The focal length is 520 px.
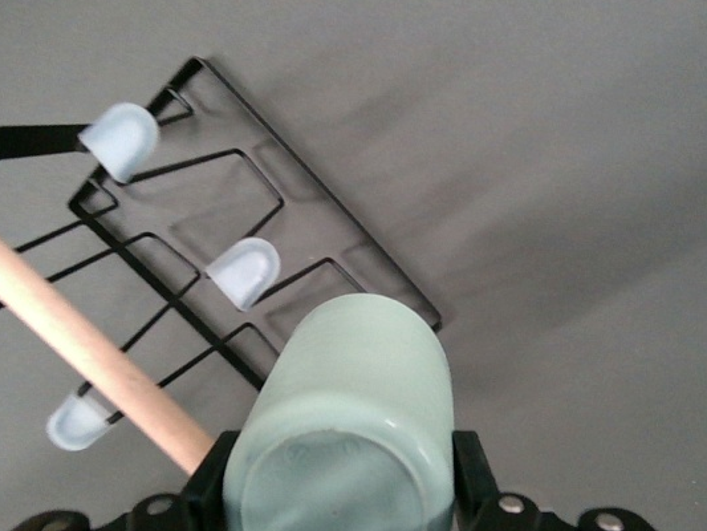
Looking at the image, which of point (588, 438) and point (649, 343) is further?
point (588, 438)

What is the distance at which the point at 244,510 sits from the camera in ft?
0.398

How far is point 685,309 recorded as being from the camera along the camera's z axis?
333 millimetres

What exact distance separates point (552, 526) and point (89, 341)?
0.146m

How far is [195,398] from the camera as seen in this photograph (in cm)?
37.5

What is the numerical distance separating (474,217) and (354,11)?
5.60 inches

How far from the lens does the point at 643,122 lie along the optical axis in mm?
305

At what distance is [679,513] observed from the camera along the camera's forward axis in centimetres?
37.4

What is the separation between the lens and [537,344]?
0.347 m

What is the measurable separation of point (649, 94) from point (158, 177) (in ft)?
1.010

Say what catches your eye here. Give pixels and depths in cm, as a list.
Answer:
- rack (292, 201): 33.4 cm

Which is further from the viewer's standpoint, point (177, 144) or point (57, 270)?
point (57, 270)

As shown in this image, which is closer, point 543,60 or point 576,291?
point 543,60

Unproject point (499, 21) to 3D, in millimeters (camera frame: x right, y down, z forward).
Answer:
(85, -141, 298)

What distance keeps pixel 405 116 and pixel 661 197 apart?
0.169 m

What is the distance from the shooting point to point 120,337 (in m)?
0.367

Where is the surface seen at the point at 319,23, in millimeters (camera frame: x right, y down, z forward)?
(-20, -142, 306)

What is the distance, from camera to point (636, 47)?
0.295 metres
